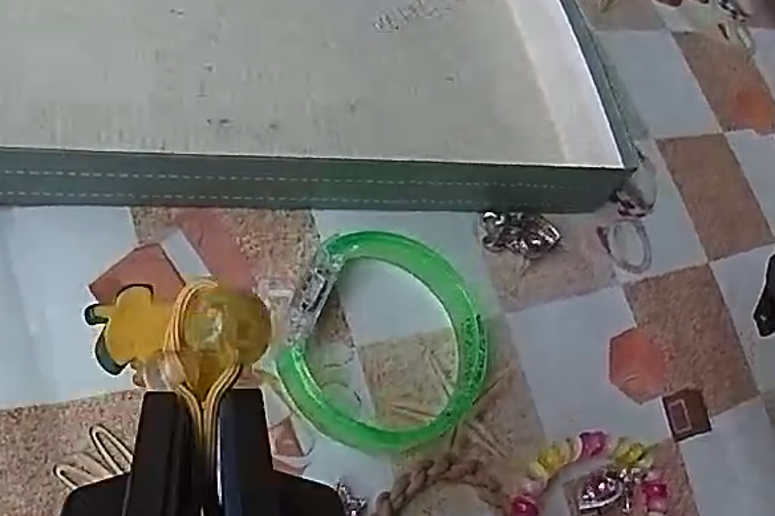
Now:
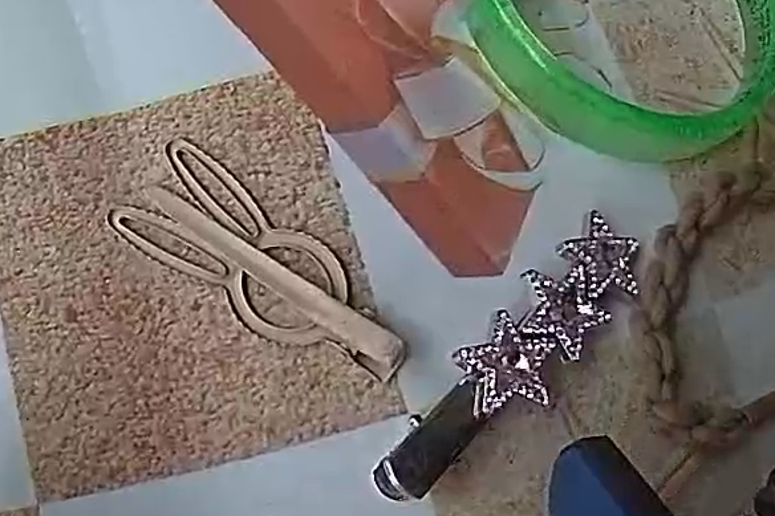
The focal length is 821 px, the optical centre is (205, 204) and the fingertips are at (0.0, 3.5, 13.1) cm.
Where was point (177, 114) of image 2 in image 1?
[94, 408]
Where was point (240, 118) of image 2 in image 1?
[133, 415]
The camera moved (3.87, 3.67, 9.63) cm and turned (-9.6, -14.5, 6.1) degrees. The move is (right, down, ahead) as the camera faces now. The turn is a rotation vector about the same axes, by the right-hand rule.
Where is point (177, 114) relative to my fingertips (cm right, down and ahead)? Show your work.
Same point in image 1: (94, 408)
Lens distortion: small
With the camera's turn undone = (94, 408) rotated by (9.6, 14.5, -6.1) degrees = (318, 265)
Parallax in y = 265 - 114 = 151 px
Pixels from centre = 265 - 204 = 61 px
Depth = (focal length × move down - pixels from centre × move ahead) / parallax = (821 × 3.67 - 61 × 9.63) / 151 = (3013.07 - 587.43) / 151 = 2425.64 / 151 = 16.1 cm
Right of the camera = (x - centre x) × depth / focal length = (177 - 205) × 16.1 / 821 = -0.5 cm
Down from the camera = (y - centre y) × depth / focal length = (114 - 204) × 16.1 / 821 = -1.8 cm
From the fingertips = (right, down, depth) - fingertips = (-0.5, -1.8, 16.1) - (0.0, 3.5, 13.1) = (-0.5, -5.3, 3.0) cm
Between the fingers? no
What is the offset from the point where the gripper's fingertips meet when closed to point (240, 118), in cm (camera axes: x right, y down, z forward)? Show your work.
Same point in image 1: (133, 415)
Lens distortion: small
With the camera's turn undone = (133, 415) rotated by (9.6, 14.5, -6.1) degrees = (357, 270)
Parallax in y = 270 - 118 = 152 px
Pixels from centre = 270 - 204 = 66 px
Depth = (focal length × move down - pixels from centre × move ahead) / parallax = (821 × 3.67 - 66 × 9.63) / 152 = (3013.07 - 635.58) / 152 = 2377.49 / 152 = 15.6 cm
Right of the camera = (x - centre x) × depth / focal length = (240 - 205) × 15.6 / 821 = 0.7 cm
Down from the camera = (y - centre y) × depth / focal length = (118 - 204) × 15.6 / 821 = -1.6 cm
From the fingertips = (right, down, depth) - fingertips = (0.7, -1.6, 15.6) - (0.0, 3.5, 13.1) = (0.7, -5.1, 2.5) cm
Between the fingers? no
